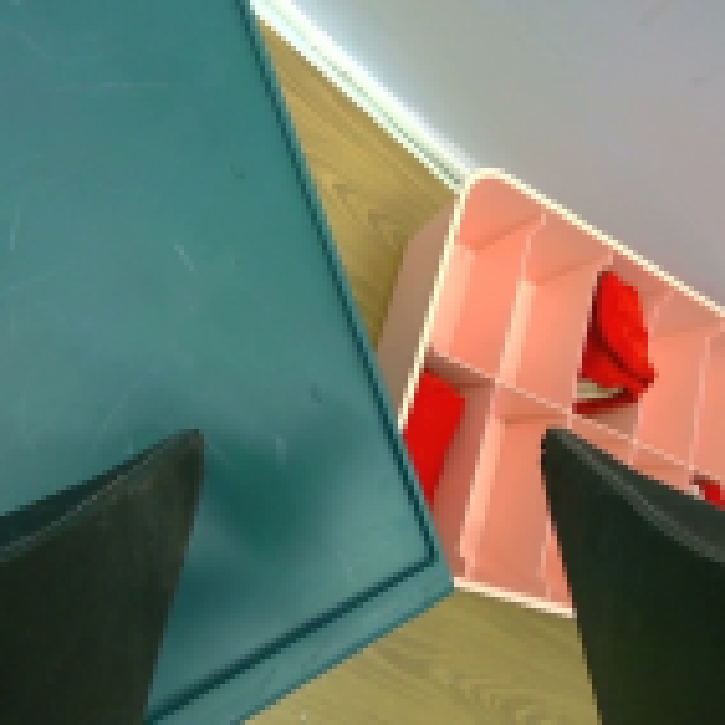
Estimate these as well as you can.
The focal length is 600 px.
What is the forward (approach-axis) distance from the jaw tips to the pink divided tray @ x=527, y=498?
approx. 3.9 in
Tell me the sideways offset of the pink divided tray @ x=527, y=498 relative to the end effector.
right 3.6 in
